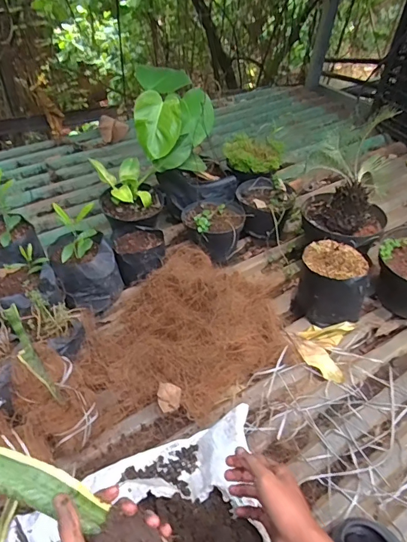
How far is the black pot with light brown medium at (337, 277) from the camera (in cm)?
100.2
